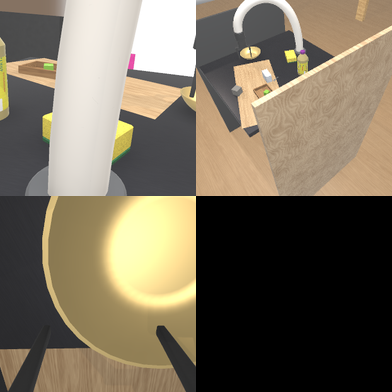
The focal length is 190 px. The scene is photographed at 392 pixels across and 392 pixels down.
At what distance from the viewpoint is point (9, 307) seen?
0.497 feet

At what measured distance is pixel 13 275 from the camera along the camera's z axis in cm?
14.0

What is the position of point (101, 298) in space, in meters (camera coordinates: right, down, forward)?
(0.002, 0.003, 0.139)

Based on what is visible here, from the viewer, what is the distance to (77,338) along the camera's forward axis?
16.7 cm

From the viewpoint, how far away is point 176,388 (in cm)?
19.8

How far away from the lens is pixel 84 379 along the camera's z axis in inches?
7.42

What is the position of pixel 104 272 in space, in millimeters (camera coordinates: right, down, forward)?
(5, -15, 138)

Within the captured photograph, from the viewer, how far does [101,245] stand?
129 mm

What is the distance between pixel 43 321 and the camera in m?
0.16

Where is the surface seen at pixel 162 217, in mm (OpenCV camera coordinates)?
(40, -47, 126)

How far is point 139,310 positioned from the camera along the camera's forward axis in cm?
15.0

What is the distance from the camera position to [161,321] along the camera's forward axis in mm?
150
